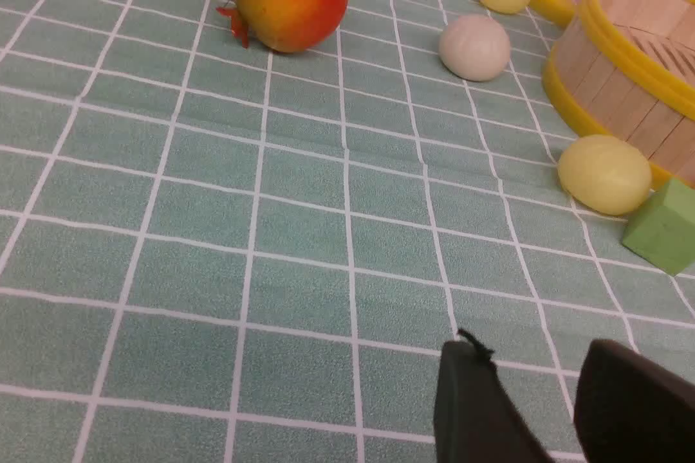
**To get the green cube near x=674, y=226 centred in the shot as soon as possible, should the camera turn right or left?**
right

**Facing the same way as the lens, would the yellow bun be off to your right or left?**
right

